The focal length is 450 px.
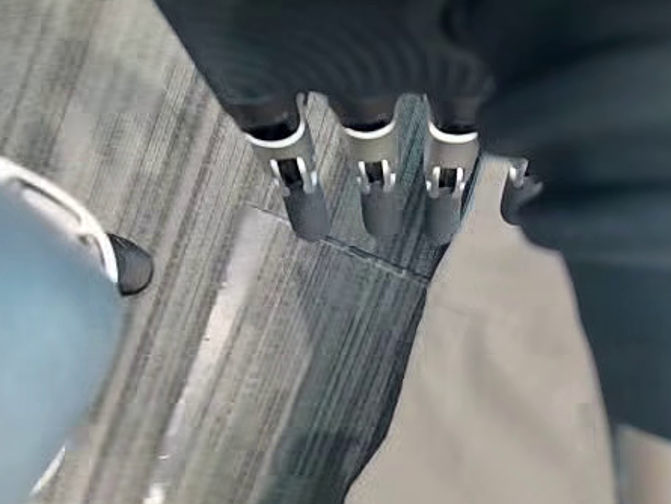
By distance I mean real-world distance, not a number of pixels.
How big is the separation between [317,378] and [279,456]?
0.119 metres

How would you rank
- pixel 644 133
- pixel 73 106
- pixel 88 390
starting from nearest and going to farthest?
pixel 644 133
pixel 88 390
pixel 73 106

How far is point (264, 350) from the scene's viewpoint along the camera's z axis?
1.975ft

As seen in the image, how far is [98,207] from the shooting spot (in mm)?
548

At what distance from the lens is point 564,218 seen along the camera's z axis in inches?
1.82

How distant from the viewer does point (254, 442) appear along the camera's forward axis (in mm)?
608

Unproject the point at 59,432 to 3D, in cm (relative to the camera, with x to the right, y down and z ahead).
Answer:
(-7.1, 4.7, 12.4)

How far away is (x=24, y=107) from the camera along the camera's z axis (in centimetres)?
52.8

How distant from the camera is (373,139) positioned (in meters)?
0.142

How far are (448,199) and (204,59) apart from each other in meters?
0.102

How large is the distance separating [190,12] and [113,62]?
53.5 cm

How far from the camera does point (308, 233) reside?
0.615ft

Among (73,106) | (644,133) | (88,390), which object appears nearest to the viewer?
(644,133)

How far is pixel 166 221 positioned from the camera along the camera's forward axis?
558mm

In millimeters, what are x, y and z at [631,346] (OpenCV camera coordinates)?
(31, 10, 43)

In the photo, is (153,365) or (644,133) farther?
(153,365)

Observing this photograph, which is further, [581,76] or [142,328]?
[142,328]

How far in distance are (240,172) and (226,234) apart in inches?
2.98

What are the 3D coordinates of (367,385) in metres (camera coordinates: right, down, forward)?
(0.046, 0.193, 0.644)

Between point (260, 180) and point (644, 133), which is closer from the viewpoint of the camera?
point (644, 133)

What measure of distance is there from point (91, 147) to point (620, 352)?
0.586m

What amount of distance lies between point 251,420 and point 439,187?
530 mm

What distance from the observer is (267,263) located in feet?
1.946
